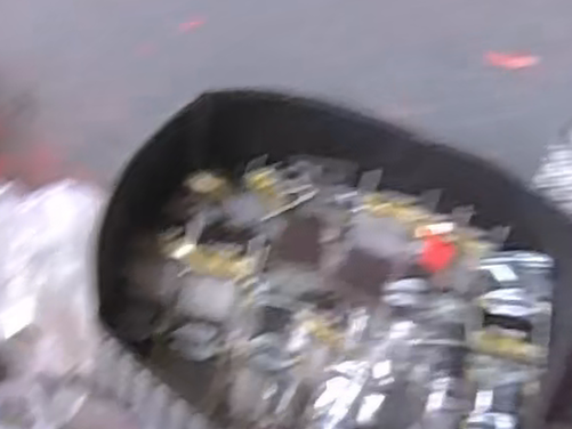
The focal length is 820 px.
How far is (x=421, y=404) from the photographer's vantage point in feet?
2.55

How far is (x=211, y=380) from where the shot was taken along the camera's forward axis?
77.1cm

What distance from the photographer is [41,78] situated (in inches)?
41.02

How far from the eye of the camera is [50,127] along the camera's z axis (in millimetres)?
998

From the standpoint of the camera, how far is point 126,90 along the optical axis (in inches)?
41.49

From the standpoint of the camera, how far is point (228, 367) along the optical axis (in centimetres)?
77.9

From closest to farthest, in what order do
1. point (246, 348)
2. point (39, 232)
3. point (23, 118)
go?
point (246, 348) → point (39, 232) → point (23, 118)

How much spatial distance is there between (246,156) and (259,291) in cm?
16.2

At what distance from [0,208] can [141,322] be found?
21.8cm

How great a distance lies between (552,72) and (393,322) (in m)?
0.48

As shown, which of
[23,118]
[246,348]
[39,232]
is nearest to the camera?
[246,348]

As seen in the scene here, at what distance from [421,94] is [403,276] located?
342 millimetres

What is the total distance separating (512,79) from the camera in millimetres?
1126

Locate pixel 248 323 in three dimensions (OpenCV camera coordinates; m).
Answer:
(-0.038, 0.107, 0.799)

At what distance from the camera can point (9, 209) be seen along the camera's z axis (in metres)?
0.86

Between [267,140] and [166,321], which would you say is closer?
[166,321]

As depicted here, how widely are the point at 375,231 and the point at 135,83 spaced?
389 mm

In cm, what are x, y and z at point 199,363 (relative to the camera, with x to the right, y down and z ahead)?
(-8.3, 14.2, 77.0)

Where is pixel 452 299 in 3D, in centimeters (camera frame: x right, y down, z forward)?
(16.1, 8.6, 83.9)

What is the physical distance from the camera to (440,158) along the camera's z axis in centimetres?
81.3

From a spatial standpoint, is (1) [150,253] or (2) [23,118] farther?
(2) [23,118]

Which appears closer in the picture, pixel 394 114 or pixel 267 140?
pixel 267 140

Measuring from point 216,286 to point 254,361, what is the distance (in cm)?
8.5
